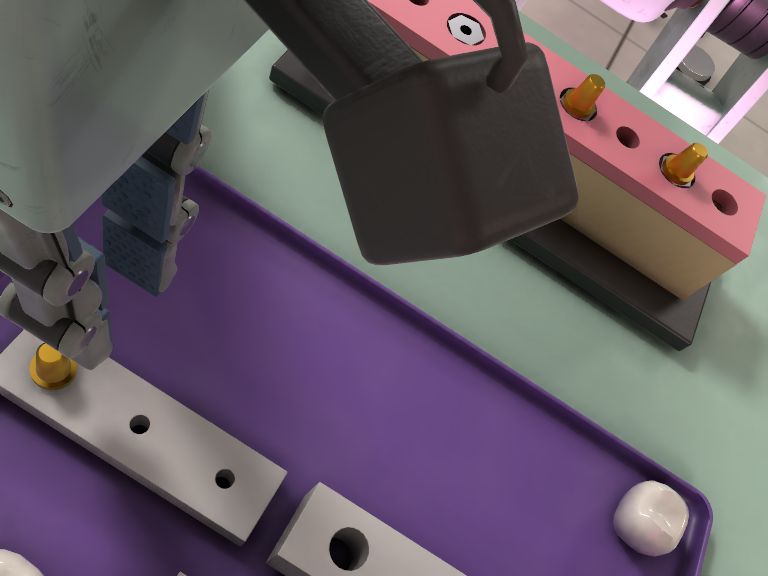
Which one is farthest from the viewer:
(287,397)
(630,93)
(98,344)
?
(630,93)

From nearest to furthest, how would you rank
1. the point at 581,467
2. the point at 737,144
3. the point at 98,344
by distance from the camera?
the point at 98,344
the point at 581,467
the point at 737,144

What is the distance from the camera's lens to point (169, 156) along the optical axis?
0.212 m

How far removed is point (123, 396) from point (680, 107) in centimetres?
64.0

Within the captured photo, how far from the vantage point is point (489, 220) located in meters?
0.089

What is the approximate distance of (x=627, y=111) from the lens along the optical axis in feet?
1.285

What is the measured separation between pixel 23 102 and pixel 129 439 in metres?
0.219

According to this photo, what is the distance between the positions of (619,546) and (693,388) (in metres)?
0.109

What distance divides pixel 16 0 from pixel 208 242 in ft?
0.908

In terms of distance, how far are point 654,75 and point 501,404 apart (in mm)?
499

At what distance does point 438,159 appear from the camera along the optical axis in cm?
8.6

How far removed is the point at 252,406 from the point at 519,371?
0.139m

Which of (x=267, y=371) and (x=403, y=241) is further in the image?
(x=267, y=371)

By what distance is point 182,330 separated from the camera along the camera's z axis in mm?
329

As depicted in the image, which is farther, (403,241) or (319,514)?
(319,514)

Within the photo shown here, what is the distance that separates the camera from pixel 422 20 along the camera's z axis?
374 mm

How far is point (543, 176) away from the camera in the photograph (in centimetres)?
9.5

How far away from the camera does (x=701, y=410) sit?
40.4 cm

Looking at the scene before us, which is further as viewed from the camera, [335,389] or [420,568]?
[335,389]

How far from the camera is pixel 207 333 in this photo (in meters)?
0.332

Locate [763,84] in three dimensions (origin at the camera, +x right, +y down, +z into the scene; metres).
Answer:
(0.363, -0.195, 0.705)

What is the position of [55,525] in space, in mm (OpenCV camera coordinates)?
(-125, 90, 279)

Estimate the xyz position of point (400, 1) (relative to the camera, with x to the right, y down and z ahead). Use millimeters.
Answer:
(8, -146, 375)
